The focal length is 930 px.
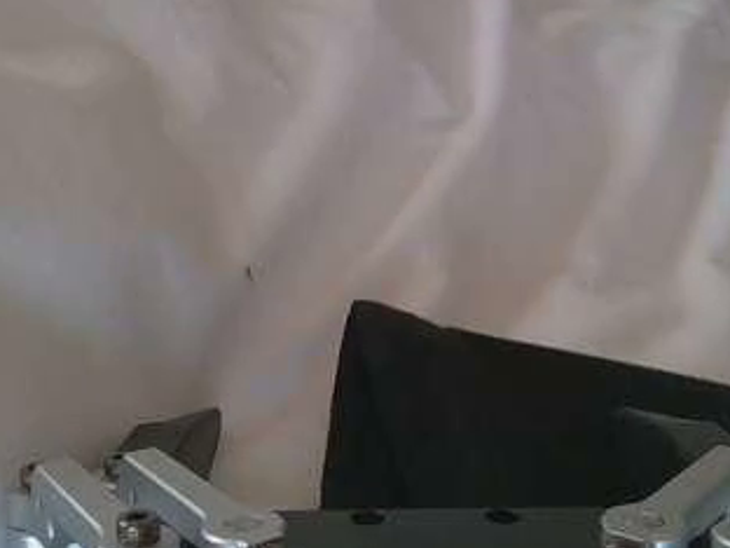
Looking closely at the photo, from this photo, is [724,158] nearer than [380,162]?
No

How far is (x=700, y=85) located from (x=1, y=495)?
43.8cm

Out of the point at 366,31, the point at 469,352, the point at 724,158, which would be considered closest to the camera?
the point at 469,352

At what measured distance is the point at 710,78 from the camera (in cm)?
50.4

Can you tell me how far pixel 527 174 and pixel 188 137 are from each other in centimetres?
14.0

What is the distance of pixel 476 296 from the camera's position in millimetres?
270

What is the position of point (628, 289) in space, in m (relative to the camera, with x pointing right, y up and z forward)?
(0.086, -0.005, 0.303)

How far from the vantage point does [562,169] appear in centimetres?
35.7

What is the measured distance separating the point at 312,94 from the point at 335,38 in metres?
0.05

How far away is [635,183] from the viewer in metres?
0.37

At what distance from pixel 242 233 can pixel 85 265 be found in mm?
55

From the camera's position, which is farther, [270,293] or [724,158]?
[724,158]

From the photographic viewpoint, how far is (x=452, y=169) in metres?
0.32

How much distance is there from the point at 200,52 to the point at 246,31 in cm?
3.3

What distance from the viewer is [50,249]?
19.0 cm

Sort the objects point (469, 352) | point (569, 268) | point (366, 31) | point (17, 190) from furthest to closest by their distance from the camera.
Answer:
point (366, 31) → point (569, 268) → point (469, 352) → point (17, 190)

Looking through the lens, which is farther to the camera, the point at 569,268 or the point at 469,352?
the point at 569,268

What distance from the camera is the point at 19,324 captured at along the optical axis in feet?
0.56

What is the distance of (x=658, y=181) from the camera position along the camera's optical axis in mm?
381

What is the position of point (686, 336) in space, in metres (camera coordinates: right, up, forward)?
(0.101, -0.019, 0.290)

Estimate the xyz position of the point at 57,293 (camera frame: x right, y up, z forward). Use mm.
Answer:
(-61, -4, 184)

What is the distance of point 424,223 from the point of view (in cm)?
28.8

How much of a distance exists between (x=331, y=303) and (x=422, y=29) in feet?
0.68
